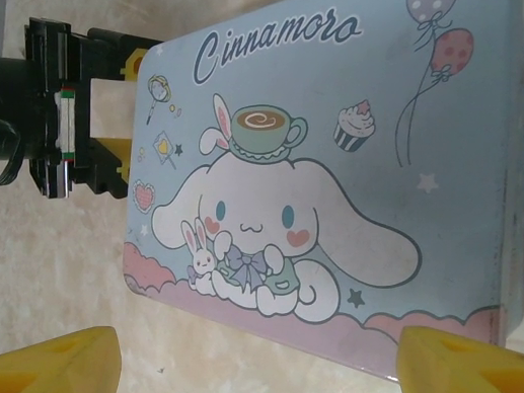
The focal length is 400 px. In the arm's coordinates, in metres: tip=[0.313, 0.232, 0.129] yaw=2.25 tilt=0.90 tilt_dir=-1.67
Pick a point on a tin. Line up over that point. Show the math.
Tin: pixel (339, 151)
Where the gripper would land: (350, 320)
Error right in the image: about -0.001 m
Error up in the image: about 0.055 m
Image right, in the arm's axes = (cos(yaw), sin(yaw)) = (cos(2.25), sin(2.25)) = (-0.628, 0.778)
Image up, in the arm's axes = (-sin(yaw), cos(yaw)) = (-0.778, -0.628)
Move = error right * image right + error up * image up = -0.001 * (-0.628, 0.778) + 0.055 * (-0.778, -0.628) = (-0.042, -0.035) m
Goal = tip + move = (0.313, 0.232) + (-0.042, -0.035) = (0.271, 0.197) m
Length of the move = sqrt((-0.042)^2 + (-0.035)^2) = 0.055 m
Lined up before moving (within 0.02 m)? 0.055 >= 0.02, so no
